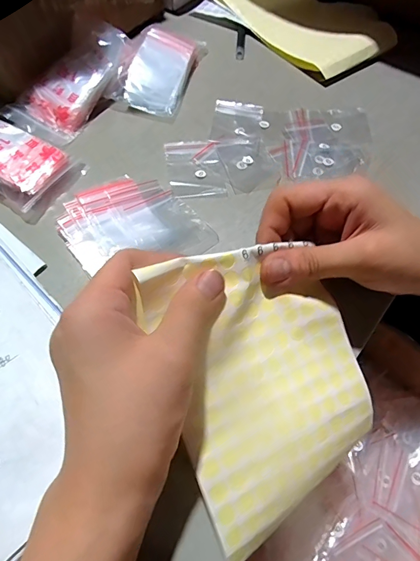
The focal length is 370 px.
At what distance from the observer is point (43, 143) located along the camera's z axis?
0.329 meters

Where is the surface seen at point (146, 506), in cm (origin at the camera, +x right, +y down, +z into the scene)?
(-2.7, 9.6, 15.7)

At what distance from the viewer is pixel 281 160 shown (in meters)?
0.348

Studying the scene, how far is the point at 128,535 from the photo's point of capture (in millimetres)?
149

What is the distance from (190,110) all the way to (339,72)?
0.567 feet

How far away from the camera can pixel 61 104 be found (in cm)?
35.8

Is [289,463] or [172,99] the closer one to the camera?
[289,463]

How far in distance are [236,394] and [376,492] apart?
7.95 inches

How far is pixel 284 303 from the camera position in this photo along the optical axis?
0.241 meters

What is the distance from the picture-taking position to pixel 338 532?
0.305 metres

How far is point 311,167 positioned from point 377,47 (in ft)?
0.670

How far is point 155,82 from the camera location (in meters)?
0.385

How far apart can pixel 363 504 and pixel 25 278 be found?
0.334m

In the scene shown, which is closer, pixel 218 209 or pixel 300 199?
pixel 300 199

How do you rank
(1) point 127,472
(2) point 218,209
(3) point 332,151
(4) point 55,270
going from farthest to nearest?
1. (3) point 332,151
2. (2) point 218,209
3. (4) point 55,270
4. (1) point 127,472

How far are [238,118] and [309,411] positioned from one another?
28.9 cm

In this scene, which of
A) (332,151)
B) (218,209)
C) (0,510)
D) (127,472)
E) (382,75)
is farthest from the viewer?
(382,75)

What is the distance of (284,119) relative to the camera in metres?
0.377

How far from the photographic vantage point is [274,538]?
0.314 meters

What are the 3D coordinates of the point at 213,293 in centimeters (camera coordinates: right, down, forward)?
(0.2, 0.8, 20.9)

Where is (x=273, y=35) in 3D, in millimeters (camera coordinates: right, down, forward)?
(77, -294, 442)

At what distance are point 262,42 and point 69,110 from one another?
25.1cm

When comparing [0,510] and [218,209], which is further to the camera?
[218,209]
